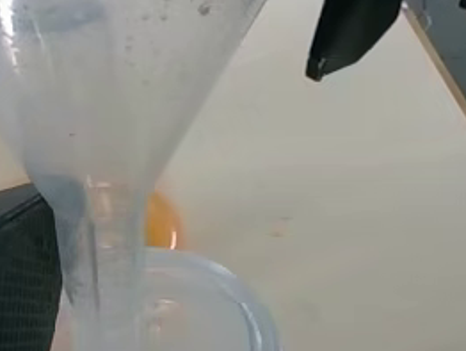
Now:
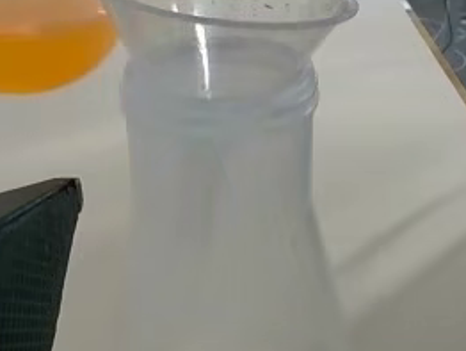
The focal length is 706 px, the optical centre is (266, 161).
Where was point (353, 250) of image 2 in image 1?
[328, 340]
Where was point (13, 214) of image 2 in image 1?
on the gripper
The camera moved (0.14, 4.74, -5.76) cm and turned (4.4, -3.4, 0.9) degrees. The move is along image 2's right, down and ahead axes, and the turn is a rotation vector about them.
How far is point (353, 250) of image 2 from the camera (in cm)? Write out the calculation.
Match in image 1: (328, 340)
Lens distortion: small
Without the rotation = (328, 340) rotated by (-4.4, 3.4, -0.9) degrees = (376, 399)
Shift in y = 399 - 250 = 149 px
Pixels from centre = 399 - 161 = 238 px
Depth = (focal length * move down - pixels from centre * move ahead) / shift = (706 * 4.74 - 238 * (-5.76)) / 149 = (3346.44 - (-1370.88)) / 149 = 4717.32 / 149 = 31.7 cm
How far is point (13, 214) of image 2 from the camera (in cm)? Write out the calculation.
Match in image 1: it moves with the camera, so can't triangulate
Depth by eye ≈ 7.7 cm
